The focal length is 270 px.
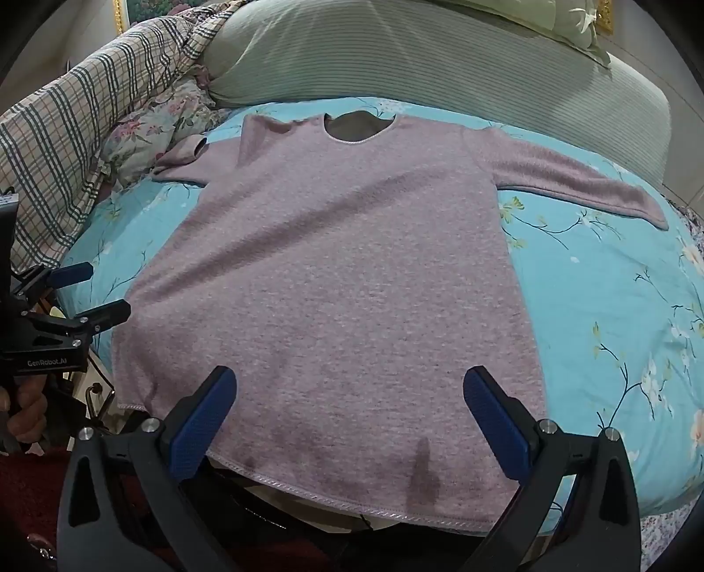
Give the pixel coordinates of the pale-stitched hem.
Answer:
(352,497)

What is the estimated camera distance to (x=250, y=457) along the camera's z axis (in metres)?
0.146

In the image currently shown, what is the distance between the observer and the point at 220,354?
0.649ft

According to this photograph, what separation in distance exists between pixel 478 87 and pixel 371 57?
0.246m

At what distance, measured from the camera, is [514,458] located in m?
0.061

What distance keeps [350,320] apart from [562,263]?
22.6cm

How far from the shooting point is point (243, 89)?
57.9 centimetres

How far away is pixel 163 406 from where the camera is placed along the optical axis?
180 millimetres

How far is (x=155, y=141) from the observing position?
1.652ft

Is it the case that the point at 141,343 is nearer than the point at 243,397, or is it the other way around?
the point at 243,397

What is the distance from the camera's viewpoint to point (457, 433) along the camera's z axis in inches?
5.39

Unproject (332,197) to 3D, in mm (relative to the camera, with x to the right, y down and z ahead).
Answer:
(-18, -103, 289)

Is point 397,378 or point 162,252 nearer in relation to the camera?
point 397,378

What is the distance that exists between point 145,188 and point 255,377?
567 millimetres

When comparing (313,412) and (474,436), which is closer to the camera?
(474,436)

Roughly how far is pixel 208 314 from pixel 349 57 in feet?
2.019

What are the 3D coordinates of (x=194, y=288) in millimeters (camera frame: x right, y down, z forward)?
(-156, -2, 244)

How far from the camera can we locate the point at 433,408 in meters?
0.151
